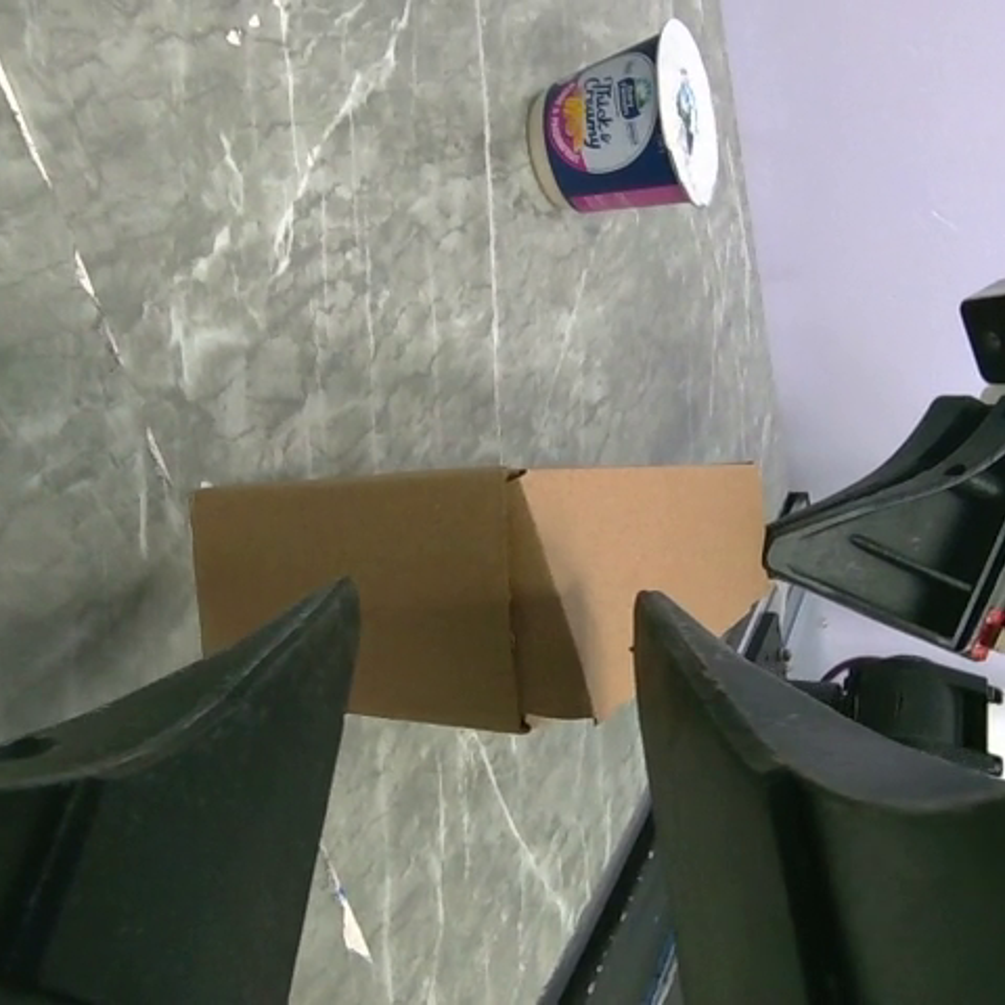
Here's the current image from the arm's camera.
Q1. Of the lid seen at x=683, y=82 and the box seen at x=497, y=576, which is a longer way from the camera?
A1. the lid

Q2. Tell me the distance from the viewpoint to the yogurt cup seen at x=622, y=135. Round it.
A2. 32cm

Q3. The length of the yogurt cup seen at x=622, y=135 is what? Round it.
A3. 8cm

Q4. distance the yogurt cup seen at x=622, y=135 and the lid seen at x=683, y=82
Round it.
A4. 4cm

